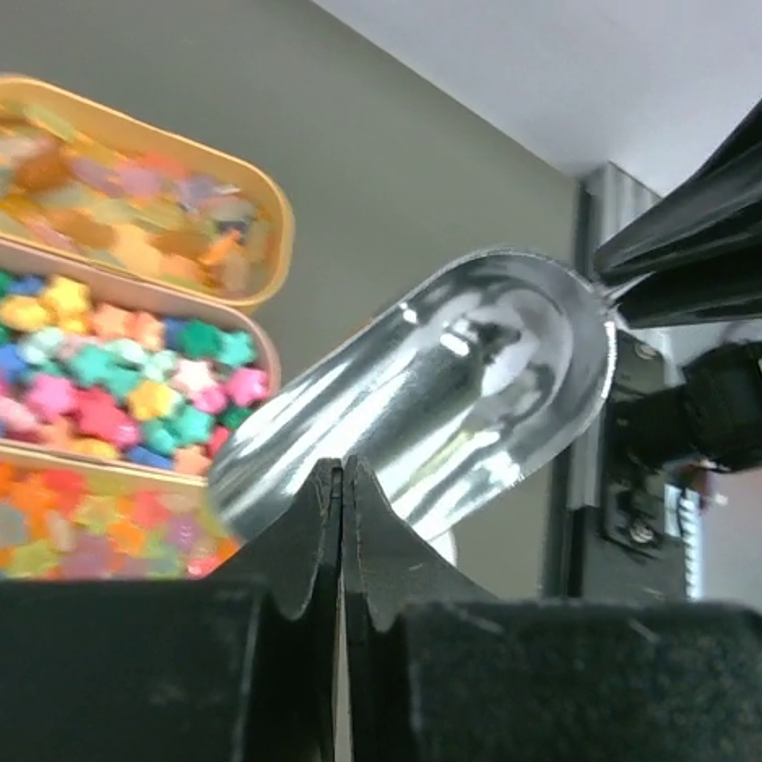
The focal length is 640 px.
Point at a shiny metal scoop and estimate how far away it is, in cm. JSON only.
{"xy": [473, 381], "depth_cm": 16.6}
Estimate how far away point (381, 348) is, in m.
0.161
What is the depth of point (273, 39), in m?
0.505
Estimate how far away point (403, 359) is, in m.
0.162
